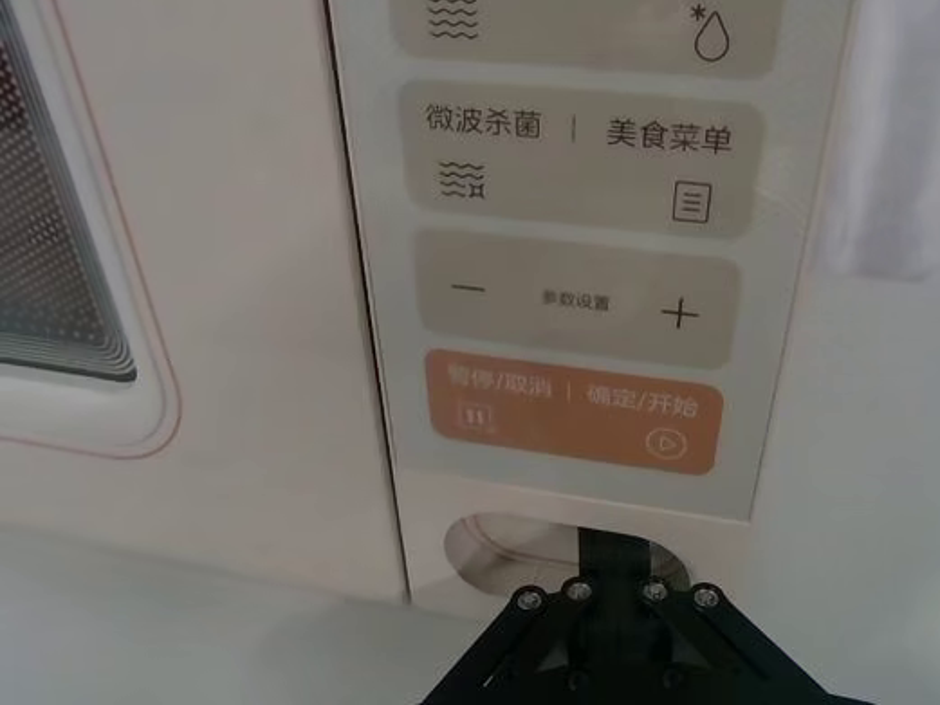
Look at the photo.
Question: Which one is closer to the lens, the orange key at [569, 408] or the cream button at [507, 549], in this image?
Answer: The orange key.

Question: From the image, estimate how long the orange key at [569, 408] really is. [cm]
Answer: Roughly 5.9 cm.

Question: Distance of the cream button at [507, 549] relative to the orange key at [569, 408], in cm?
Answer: Roughly 4.9 cm.

